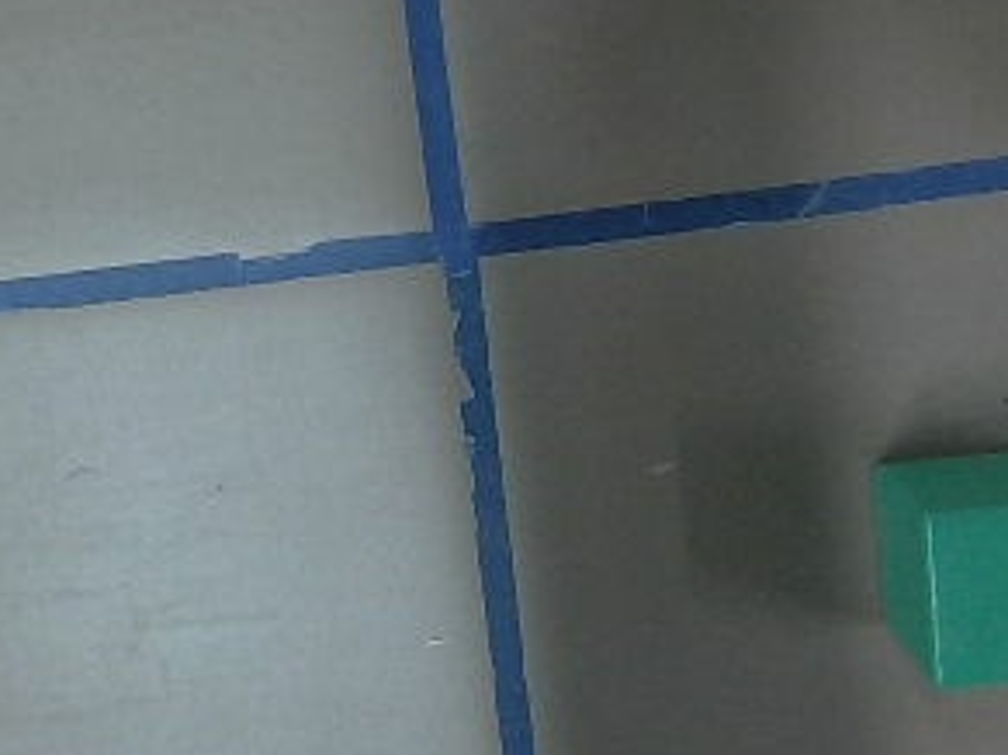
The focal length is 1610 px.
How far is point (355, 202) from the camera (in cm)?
46.3
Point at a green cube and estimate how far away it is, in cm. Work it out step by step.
Location: (995, 545)
Opposite edges: (987, 453), (1007, 685)
Size in pixels = √((1007 − 987)² + (685 − 453)²) = 233 px
Actual size ≈ 6.4 cm
Depth = focal length × actual size ÷ size in pixels = 1610 × 6.4 ÷ 233 = 44.2 cm
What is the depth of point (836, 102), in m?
0.455
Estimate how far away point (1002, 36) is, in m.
0.451
